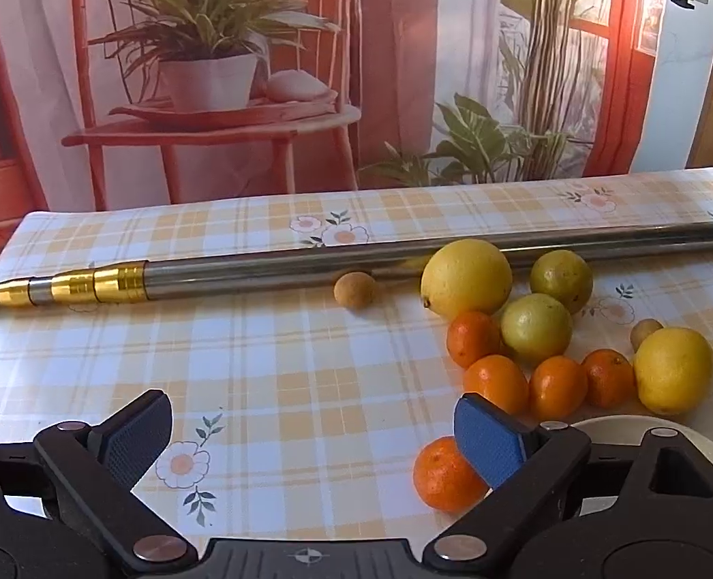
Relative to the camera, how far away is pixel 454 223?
44.2 centimetres

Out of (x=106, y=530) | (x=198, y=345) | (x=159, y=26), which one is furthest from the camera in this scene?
(x=159, y=26)

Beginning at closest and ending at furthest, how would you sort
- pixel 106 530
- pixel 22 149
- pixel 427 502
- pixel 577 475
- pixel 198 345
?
pixel 106 530 → pixel 577 475 → pixel 427 502 → pixel 198 345 → pixel 22 149

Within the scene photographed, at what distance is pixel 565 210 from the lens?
46.3 cm

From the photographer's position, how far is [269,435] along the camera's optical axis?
277mm

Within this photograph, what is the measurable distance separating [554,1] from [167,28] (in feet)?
1.819

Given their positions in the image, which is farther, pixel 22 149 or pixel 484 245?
pixel 22 149

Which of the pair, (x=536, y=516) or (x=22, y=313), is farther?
(x=22, y=313)

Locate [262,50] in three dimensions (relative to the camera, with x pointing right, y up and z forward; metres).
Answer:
(-0.125, 0.332, 0.643)

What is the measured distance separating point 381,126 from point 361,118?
0.034 metres

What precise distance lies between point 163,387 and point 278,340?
8.1 cm

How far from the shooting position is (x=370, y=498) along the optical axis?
0.249m

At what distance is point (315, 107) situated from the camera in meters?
0.713

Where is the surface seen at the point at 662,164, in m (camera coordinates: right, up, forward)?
(0.589, 0.230, 0.824)

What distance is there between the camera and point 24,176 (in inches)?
27.62

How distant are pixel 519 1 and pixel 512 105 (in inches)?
6.57

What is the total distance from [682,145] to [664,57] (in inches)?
10.85

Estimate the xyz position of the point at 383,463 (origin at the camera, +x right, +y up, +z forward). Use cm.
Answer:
(1.6, -9.4, 26.6)

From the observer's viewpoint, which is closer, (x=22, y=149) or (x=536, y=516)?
(x=536, y=516)

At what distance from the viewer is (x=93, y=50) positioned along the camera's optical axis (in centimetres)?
60.0

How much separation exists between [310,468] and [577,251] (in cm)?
26.6

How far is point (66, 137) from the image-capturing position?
0.680 m

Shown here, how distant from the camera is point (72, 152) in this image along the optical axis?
0.700 meters
